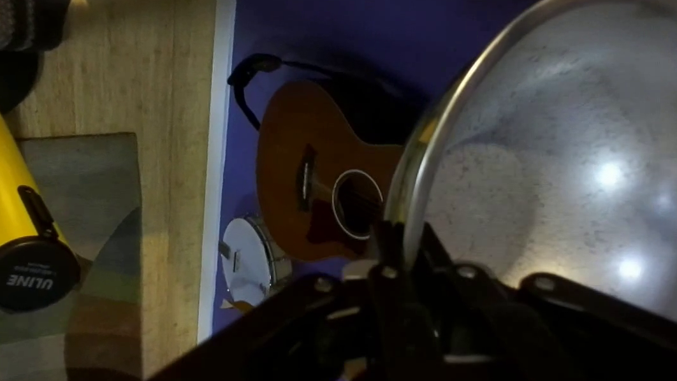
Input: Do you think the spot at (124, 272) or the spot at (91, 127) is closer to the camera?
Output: The spot at (91, 127)
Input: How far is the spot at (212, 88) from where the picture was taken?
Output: 4.9 feet
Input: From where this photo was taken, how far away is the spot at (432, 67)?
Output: 2.8 feet
